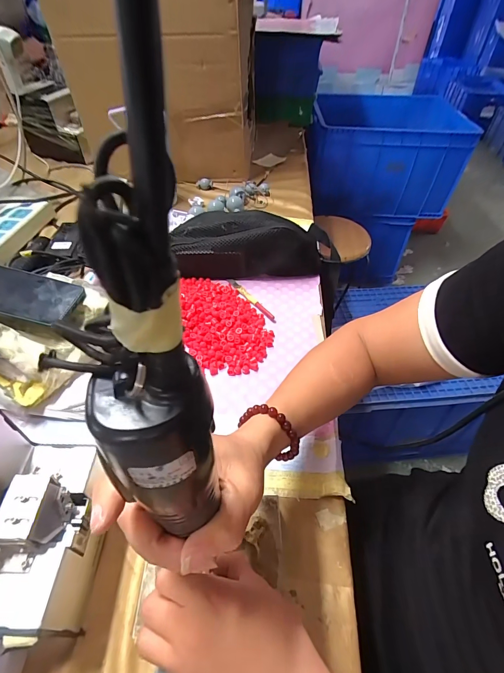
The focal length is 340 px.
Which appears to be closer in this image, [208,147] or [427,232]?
[208,147]

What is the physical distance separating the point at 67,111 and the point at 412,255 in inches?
80.92

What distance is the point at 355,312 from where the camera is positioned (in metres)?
1.169

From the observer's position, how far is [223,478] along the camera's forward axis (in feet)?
0.639

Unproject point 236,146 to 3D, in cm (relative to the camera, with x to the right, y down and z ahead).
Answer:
(-4.0, -49.9, 89.5)

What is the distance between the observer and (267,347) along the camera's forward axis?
48.2 cm

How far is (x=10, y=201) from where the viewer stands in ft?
2.417

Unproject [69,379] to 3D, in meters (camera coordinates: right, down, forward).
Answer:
(-0.228, 0.054, 0.426)

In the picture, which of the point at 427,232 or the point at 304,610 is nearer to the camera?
the point at 304,610

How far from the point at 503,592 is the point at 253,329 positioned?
368 millimetres

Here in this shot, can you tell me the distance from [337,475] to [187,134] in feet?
2.749

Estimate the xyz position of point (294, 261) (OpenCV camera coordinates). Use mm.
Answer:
(73, -128, 582)

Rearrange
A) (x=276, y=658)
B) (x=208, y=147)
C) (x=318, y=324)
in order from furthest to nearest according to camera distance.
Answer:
(x=208, y=147) → (x=318, y=324) → (x=276, y=658)

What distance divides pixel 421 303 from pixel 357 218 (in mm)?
1403

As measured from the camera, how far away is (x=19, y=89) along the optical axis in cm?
114.3

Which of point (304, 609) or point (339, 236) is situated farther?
point (339, 236)

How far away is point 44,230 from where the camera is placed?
0.735m

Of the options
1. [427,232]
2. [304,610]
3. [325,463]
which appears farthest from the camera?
[427,232]

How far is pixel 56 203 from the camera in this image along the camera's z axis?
32.56 inches

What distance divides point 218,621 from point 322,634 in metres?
0.124

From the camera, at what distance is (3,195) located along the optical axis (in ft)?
2.480

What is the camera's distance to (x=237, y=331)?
48.5 cm

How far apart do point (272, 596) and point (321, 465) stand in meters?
0.156
